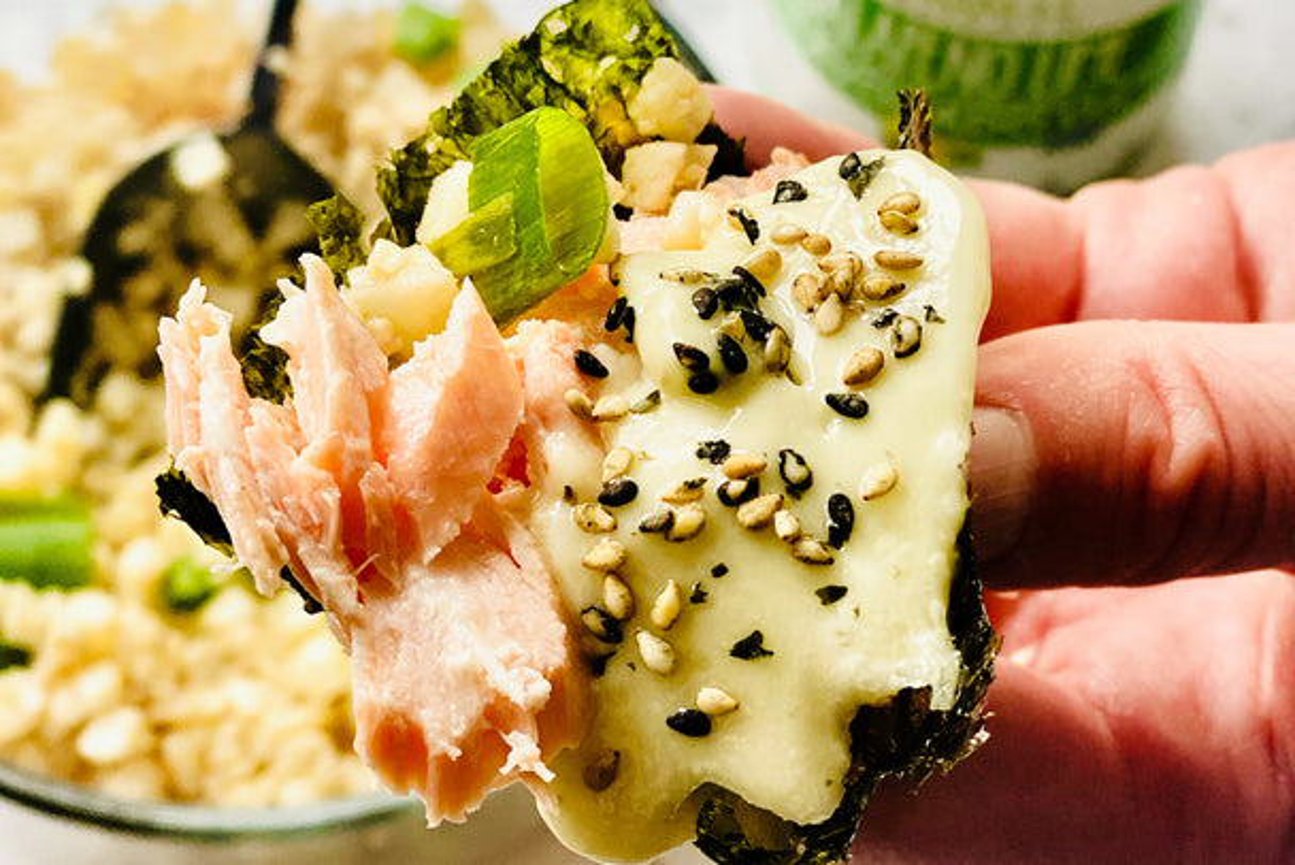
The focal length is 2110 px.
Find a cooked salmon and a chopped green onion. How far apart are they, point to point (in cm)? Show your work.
Cooked salmon: pixel (399, 525), depth: about 18.8 cm
Chopped green onion: pixel (529, 211), depth: about 19.8 cm
Offset in the image plane: about 3.1 cm
Depth offset = 19.8 - 18.8 = 1.0 cm
Total distance = sqrt(offset in the image plane^2 + depth offset^2) = sqrt(3.1^2 + 1.0^2) = 3.3 cm
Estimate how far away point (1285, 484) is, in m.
0.223
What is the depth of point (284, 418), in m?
0.189
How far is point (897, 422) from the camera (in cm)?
19.3
